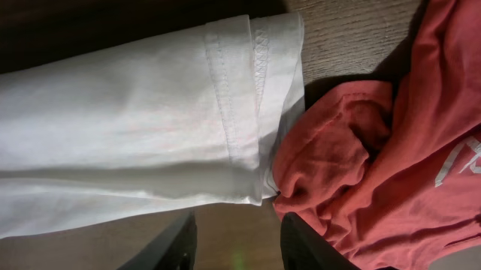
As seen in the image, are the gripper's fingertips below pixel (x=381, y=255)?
No.
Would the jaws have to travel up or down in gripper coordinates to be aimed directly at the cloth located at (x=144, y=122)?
Up.
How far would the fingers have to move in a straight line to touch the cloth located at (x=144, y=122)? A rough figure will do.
74 millimeters.
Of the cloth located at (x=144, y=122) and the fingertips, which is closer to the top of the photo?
The cloth located at (x=144, y=122).
